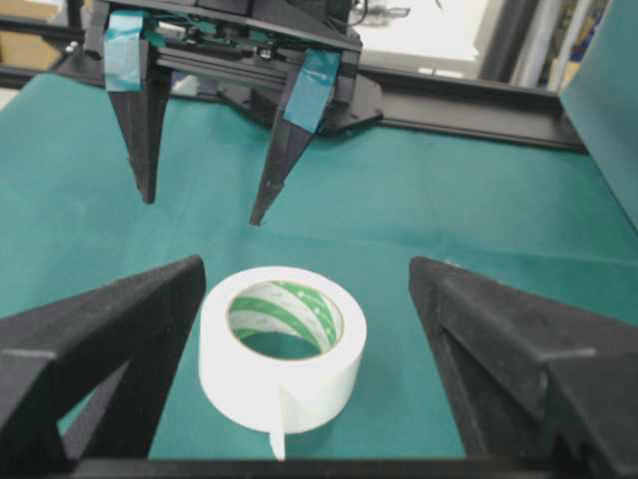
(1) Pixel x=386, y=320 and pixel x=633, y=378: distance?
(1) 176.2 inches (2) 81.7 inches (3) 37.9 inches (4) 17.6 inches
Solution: 4
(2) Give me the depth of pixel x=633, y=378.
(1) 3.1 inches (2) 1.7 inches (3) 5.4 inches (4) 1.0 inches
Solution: 1
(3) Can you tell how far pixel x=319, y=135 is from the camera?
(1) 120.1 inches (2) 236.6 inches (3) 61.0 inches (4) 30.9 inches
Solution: 4
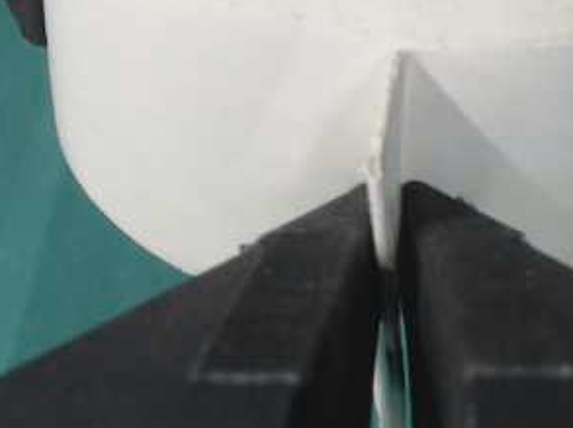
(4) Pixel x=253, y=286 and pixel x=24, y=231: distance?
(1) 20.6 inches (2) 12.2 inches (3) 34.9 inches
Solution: 2
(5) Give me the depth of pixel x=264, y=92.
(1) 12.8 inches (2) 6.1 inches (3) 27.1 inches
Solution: 2
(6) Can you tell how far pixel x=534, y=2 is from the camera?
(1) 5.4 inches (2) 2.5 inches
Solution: 1
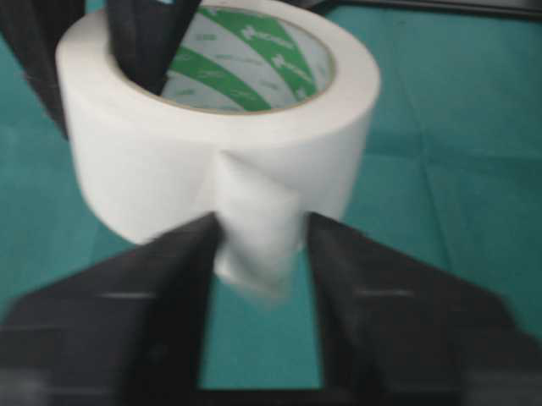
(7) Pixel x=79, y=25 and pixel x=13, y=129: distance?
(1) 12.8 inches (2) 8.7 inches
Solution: 1
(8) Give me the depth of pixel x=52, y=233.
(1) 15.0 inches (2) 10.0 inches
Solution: 1
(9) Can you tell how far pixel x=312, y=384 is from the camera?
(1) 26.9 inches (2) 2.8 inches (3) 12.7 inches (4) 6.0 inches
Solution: 3
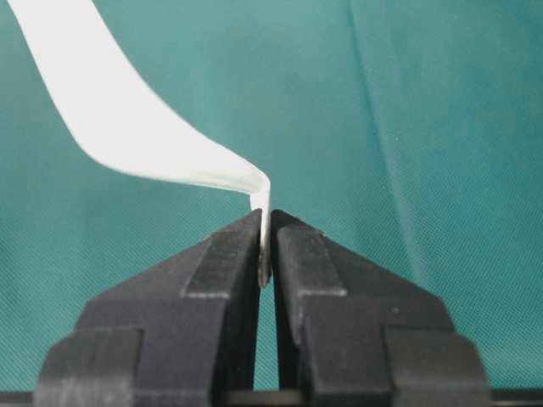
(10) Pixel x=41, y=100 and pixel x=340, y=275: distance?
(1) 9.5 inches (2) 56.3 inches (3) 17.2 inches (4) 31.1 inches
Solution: 1
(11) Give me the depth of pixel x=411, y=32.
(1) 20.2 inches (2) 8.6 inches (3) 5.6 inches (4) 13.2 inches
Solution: 4
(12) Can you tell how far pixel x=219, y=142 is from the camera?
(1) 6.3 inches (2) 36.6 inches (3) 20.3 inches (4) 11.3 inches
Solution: 4
